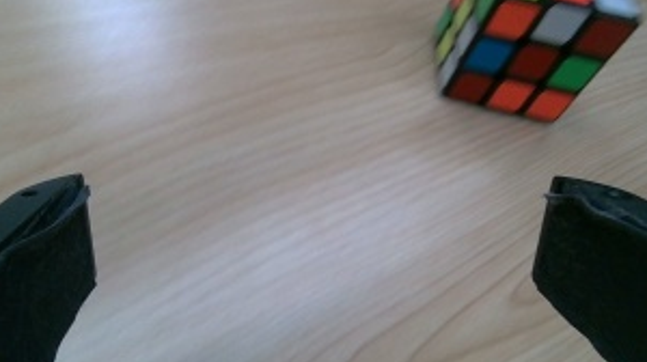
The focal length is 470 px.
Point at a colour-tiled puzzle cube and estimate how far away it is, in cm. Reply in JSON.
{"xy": [540, 18], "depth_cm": 18.4}
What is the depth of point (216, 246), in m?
0.158
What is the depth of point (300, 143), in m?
0.192
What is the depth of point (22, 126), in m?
0.177
